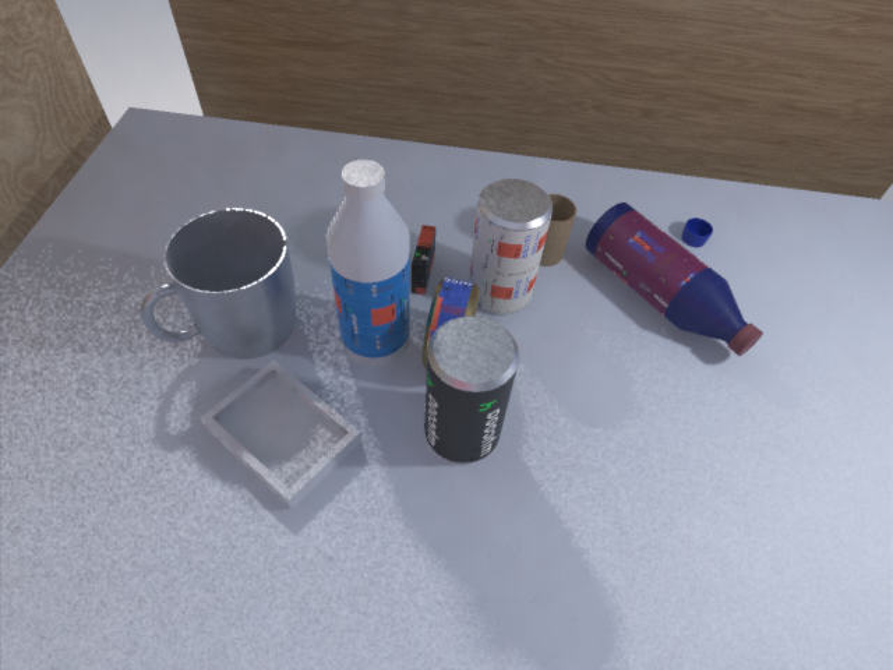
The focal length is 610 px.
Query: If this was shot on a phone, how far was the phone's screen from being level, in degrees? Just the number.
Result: 37
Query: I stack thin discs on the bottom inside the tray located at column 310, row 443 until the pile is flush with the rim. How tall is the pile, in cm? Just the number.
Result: 1.1
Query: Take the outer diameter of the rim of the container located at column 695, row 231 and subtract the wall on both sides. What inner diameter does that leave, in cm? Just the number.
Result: 2.8
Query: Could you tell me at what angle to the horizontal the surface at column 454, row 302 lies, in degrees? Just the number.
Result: 8
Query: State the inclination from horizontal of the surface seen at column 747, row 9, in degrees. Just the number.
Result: 90
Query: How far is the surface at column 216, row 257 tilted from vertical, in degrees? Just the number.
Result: 3
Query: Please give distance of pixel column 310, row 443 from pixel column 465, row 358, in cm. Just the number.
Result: 16.8
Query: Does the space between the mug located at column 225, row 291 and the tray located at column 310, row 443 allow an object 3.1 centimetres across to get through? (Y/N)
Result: N
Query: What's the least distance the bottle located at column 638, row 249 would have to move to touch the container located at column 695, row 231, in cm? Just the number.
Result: 5.5
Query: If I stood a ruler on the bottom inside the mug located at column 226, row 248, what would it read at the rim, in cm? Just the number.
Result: 9.4
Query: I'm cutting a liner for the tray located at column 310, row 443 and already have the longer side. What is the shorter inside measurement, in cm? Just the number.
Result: 6.5
